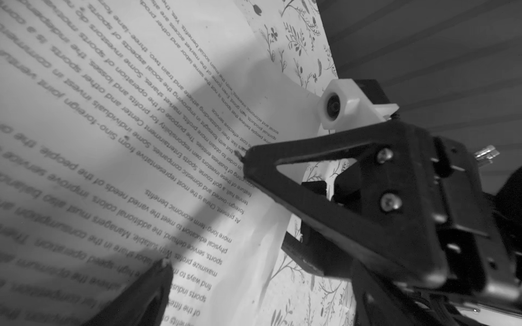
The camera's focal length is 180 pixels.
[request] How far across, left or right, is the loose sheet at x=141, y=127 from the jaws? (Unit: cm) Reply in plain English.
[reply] With respect to the gripper tips, the lateral displacement of the loose sheet at x=141, y=127 is 6.1 centimetres left.
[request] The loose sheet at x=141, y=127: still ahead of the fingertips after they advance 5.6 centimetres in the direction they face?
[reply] nope
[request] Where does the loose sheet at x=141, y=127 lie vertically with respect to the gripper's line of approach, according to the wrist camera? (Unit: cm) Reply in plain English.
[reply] Looking through the wrist camera, the vertical separation between the gripper's forward line and the loose sheet at x=141, y=127 is 6.1 centimetres up.
